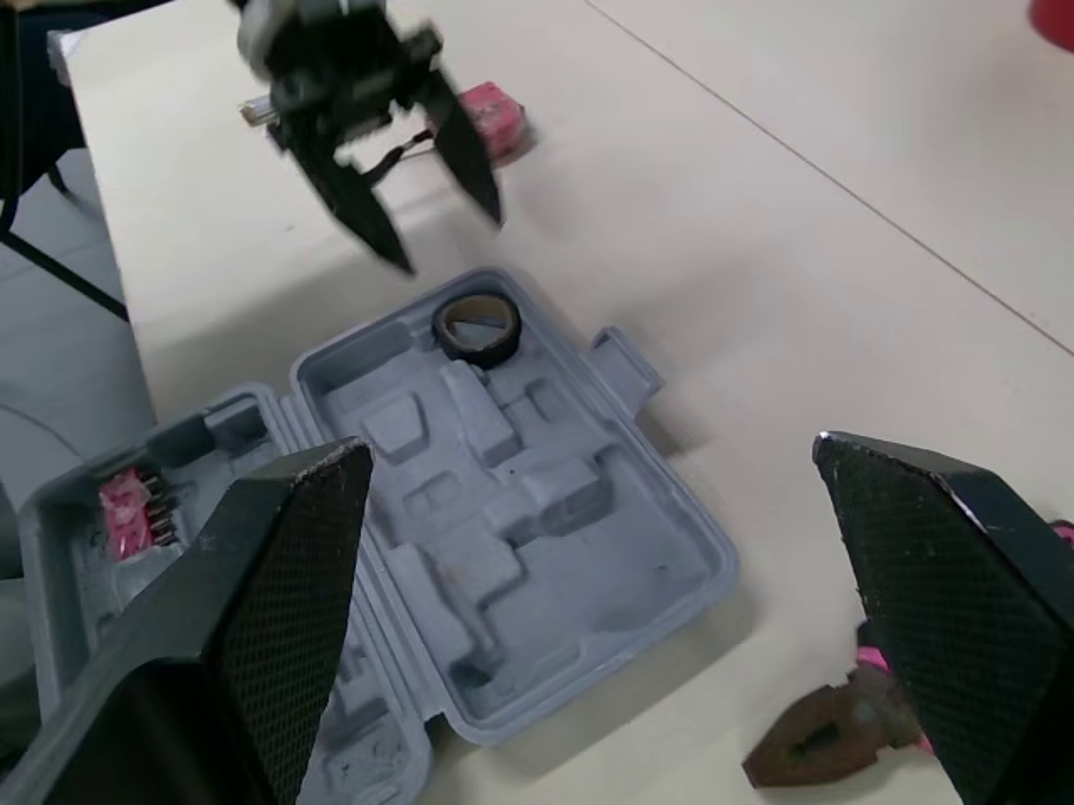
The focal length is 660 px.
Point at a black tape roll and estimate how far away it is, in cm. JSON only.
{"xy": [475, 309], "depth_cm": 34.0}
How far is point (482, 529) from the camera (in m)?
0.28
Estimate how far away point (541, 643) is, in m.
0.25
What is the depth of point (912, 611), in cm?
7.8
